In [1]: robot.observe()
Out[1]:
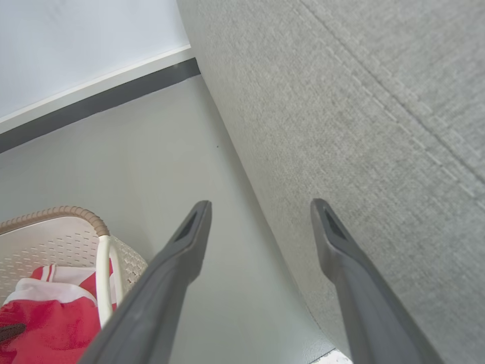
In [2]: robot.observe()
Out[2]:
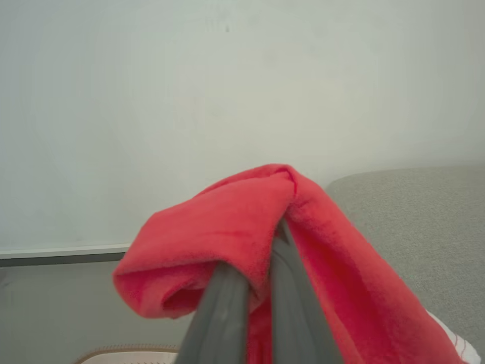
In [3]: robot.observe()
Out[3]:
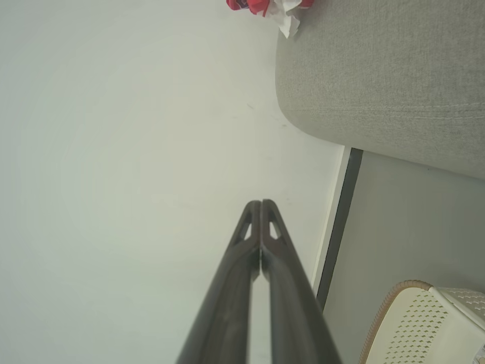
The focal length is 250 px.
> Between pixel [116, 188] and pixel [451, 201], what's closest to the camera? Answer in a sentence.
Pixel [451, 201] is closer.
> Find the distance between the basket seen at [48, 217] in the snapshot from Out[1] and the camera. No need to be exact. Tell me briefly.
31cm from the camera.
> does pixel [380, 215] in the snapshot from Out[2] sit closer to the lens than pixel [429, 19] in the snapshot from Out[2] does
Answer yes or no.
yes
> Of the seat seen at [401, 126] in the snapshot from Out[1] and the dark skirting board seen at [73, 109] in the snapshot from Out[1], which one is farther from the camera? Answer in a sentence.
My answer is the dark skirting board.
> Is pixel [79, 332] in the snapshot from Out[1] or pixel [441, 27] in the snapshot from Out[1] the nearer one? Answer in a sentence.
Pixel [441, 27] in the snapshot from Out[1] is closer.
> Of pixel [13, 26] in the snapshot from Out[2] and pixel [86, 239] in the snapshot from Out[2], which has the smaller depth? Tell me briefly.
Closer: pixel [13, 26] in the snapshot from Out[2]
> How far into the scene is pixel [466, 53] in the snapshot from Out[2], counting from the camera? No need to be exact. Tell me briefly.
44cm.
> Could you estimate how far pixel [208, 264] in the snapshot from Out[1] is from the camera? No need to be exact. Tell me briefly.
About 38cm from the camera.
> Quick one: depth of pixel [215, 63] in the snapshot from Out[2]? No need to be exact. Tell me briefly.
Approximately 50cm.
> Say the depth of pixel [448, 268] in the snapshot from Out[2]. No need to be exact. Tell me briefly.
Close to 26cm.
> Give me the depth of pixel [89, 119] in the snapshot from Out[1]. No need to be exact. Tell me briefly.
Estimated at 59cm.
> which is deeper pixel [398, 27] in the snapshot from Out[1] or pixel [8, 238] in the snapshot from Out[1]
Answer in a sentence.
I'd go with pixel [8, 238] in the snapshot from Out[1].
